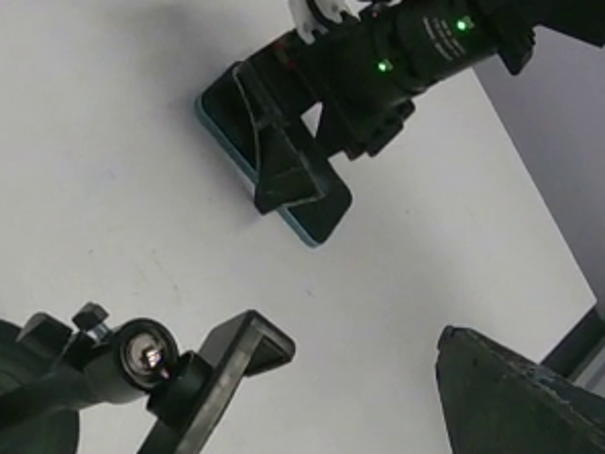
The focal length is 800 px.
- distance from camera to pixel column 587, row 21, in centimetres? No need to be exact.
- 43 cm from the camera.
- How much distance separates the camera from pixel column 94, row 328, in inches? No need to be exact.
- It's about 11 in away.
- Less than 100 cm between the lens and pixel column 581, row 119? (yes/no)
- yes
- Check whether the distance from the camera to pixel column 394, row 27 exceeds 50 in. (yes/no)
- no
